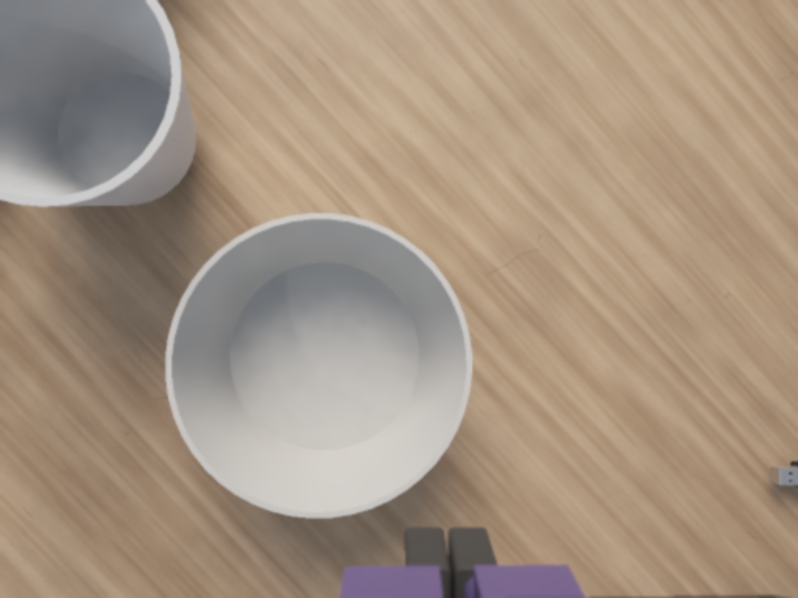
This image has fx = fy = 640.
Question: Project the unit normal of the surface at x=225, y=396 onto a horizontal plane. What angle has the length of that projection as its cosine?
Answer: 17°

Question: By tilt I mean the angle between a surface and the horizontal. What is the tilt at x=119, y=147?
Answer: 0°

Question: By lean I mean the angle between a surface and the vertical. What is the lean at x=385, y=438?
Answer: 18°

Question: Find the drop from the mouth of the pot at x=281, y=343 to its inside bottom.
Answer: 4.7 centimetres

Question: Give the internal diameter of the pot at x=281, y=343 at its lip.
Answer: 11.3 centimetres

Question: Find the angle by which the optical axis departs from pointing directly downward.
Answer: 5°

